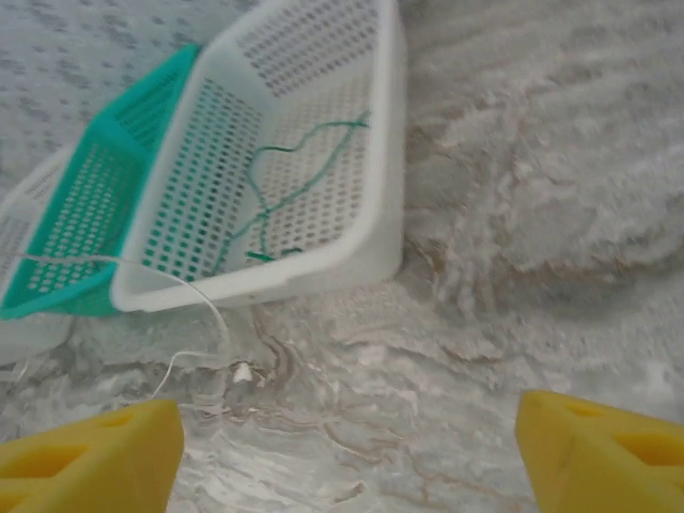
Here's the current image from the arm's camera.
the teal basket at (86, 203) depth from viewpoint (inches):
23.8
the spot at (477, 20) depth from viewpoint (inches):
16.0
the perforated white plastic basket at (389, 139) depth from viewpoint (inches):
9.9
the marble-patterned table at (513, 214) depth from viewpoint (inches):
11.6
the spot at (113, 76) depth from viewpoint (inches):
23.8
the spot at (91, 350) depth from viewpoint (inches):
21.4
